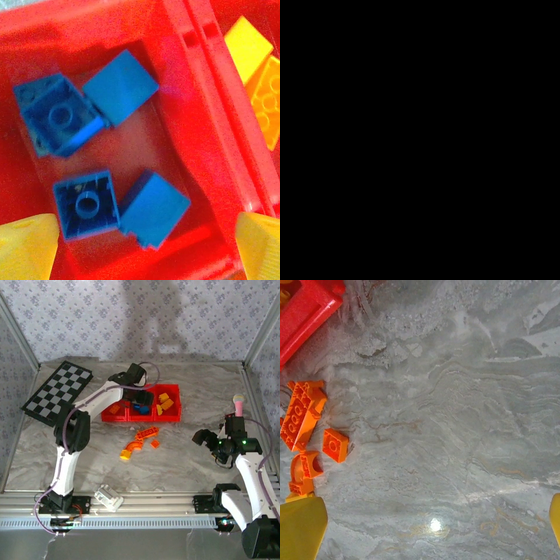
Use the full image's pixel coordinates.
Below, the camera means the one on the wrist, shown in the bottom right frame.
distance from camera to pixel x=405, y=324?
around 201 mm
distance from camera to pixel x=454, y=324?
around 176 mm
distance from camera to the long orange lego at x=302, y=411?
around 280 mm
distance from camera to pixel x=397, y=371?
around 216 mm
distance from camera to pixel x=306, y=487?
around 335 mm
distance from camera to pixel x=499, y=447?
around 177 mm
